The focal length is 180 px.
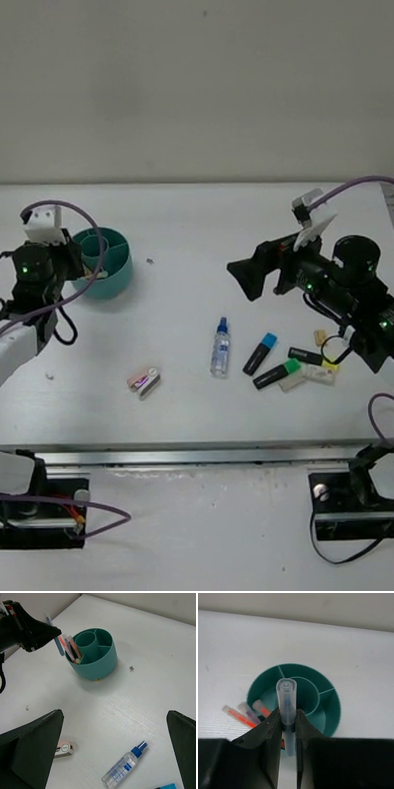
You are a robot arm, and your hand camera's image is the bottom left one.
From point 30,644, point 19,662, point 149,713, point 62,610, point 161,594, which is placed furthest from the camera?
point 62,610

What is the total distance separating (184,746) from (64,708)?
462 mm

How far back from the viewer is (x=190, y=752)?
0.098m

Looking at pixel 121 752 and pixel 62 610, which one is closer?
pixel 121 752

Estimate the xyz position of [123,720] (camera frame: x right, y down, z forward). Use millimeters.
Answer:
(68, 78, 469)

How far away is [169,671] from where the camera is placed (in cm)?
50.6

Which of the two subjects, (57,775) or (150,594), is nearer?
(57,775)

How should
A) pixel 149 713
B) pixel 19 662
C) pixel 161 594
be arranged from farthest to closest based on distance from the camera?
1. pixel 19 662
2. pixel 161 594
3. pixel 149 713

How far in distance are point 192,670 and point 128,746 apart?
282 mm

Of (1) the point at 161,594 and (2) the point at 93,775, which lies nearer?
(2) the point at 93,775

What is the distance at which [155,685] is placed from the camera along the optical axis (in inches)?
19.48

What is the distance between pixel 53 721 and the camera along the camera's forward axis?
13.4 centimetres

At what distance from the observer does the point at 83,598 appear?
0.847 meters

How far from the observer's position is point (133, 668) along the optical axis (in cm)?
54.9

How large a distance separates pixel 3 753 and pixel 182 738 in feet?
0.328

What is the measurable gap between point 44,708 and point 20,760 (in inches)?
19.39

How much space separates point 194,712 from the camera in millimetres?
424

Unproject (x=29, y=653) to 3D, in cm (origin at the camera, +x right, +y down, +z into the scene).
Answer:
(-27.6, -15.1, 73.6)

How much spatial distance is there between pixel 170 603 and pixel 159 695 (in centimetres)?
34.1

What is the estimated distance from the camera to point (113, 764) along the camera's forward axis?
418mm

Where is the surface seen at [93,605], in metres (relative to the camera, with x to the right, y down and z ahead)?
(-0.017, -0.386, 0.792)

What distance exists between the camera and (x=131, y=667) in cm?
55.2

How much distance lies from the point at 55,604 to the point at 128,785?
80.3 centimetres
